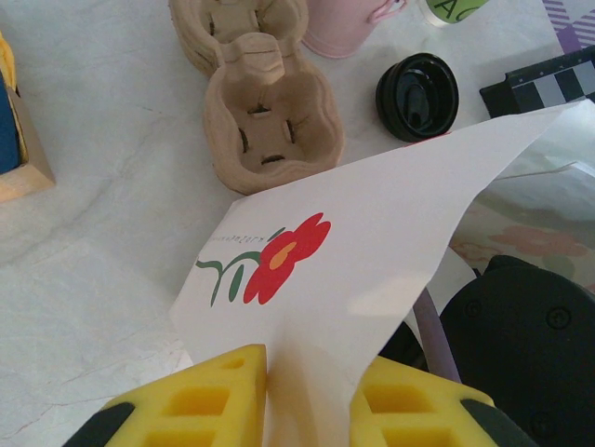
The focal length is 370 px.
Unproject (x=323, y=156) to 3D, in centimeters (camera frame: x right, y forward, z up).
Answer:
(2.5, 30.2, 5.6)

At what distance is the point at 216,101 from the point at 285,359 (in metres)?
0.23

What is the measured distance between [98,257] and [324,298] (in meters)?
0.27

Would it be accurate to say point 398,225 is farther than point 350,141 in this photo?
No

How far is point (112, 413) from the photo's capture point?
0.06 m

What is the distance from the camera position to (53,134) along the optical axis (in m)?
0.31

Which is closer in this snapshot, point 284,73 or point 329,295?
point 329,295

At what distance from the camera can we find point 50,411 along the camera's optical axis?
280 millimetres

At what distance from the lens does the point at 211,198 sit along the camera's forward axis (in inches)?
13.54

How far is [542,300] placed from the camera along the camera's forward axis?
0.335ft

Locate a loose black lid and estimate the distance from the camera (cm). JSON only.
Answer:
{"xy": [417, 95], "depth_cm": 40.3}

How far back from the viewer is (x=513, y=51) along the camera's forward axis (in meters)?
0.50

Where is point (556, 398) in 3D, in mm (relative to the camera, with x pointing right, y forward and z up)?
(66, 90, -43)

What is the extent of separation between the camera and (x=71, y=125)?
0.32m

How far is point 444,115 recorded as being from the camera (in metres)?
0.40

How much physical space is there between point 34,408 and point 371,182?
313mm

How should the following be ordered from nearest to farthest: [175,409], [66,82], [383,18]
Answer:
1. [175,409]
2. [66,82]
3. [383,18]

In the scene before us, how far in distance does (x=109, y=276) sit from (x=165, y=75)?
19.3cm
